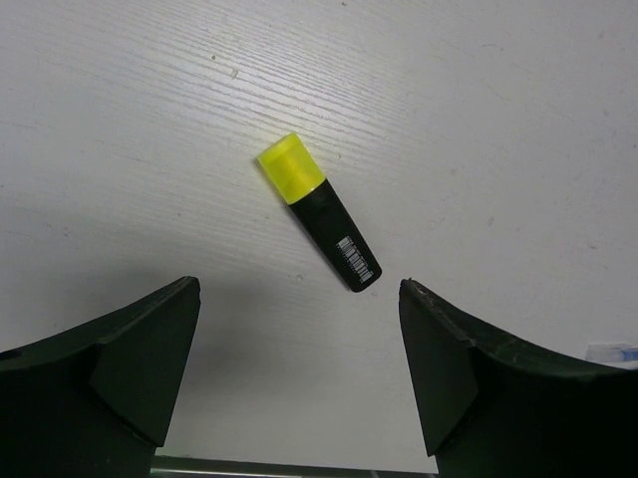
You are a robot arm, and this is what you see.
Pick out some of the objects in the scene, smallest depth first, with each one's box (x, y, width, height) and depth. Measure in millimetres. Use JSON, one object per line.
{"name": "yellow and black highlighter", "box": [258, 133, 124, 159], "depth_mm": 222}
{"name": "clear plastic object", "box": [585, 344, 53, 23], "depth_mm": 334}

